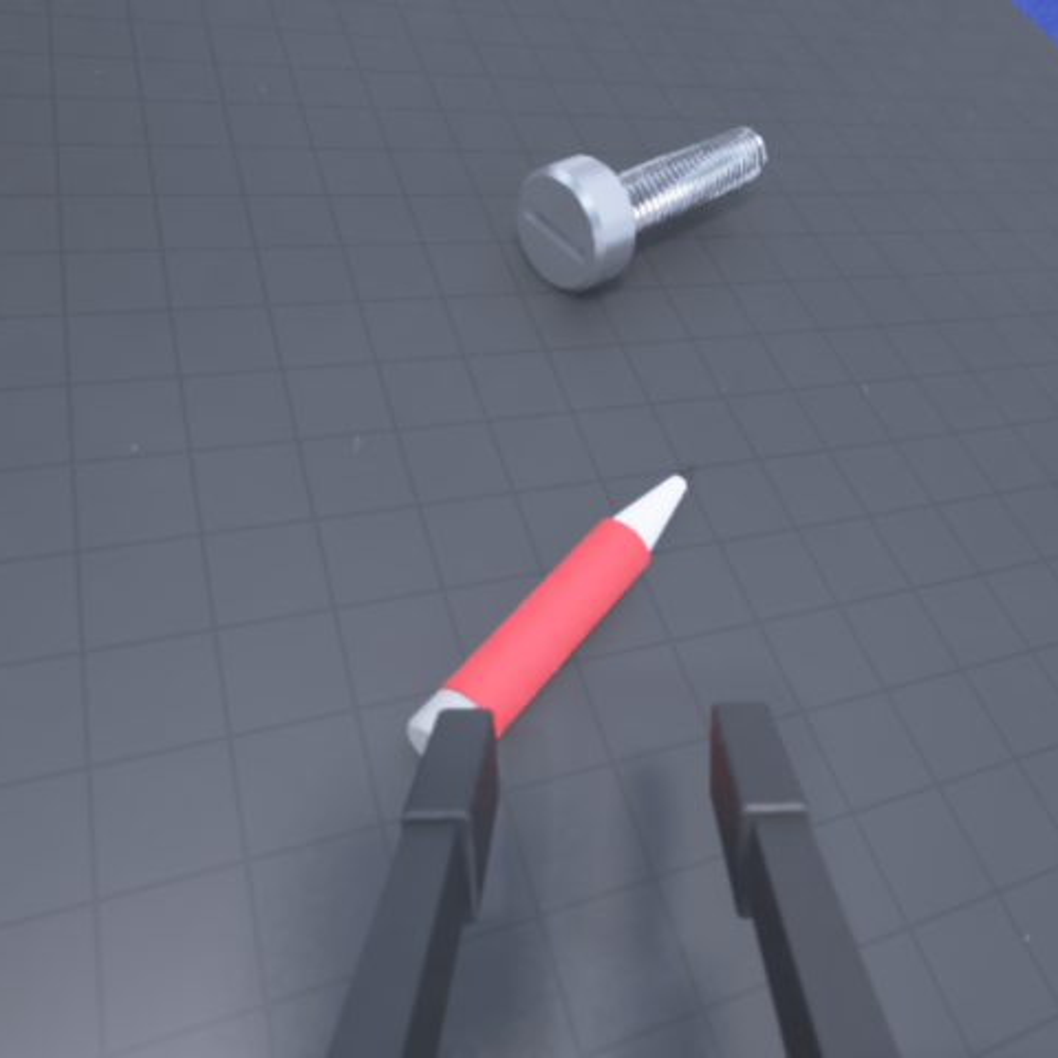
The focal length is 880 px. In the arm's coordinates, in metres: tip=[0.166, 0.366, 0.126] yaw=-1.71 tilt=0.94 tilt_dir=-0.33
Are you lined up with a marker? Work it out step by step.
Marker: at (554, 616)
Going straight down, the gripper lands at: (526, 871)
Gap right in the image ≈ 0.002 m
Gap up in the image ≈ 0.051 m
Image right, in the arm's axes = (cos(yaw), sin(yaw)) = (cos(-1.71), sin(-1.71)) = (-0.139, -0.990)
Image up, in the arm's axes = (-sin(yaw), cos(yaw)) = (0.990, -0.139)
Move = gap right × image right + gap up × image up = 0.002 × (-0.139, -0.990) + 0.051 × (0.990, -0.139) = (0.050, -0.009) m
Goal = tip + move = (0.166, 0.366) + (0.050, -0.009) = (0.216, 0.357) m
Distance to move = √(0.050² + (-0.009)²) = 0.051 m
Lined up (within 0.02 m)? 0.051 ≥ 0.02, so no
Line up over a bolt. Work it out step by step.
Bolt: at (596, 212)
Going straight down, the gripper lands at: (526, 871)
Gap right in the image ≈ 0.010 m
Gap up in the image ≈ 0.177 m
Image right, in the arm's axes = (cos(yaw), sin(yaw)) = (cos(-1.71), sin(-1.71)) = (-0.139, -0.990)
Image up, in the arm's axes = (-sin(yaw), cos(yaw)) = (0.990, -0.139)
Move = gap right × image right + gap up × image up = 0.010 × (-0.139, -0.990) + 0.177 × (0.990, -0.139) = (0.174, -0.035) m
Goal = tip + move = (0.166, 0.366) + (0.174, -0.035) = (0.340, 0.331) m
Distance to move = √(0.174² + (-0.035)²) = 0.177 m
Lined up to begin with (within 0.02 m)? 0.177 ≥ 0.02, so no
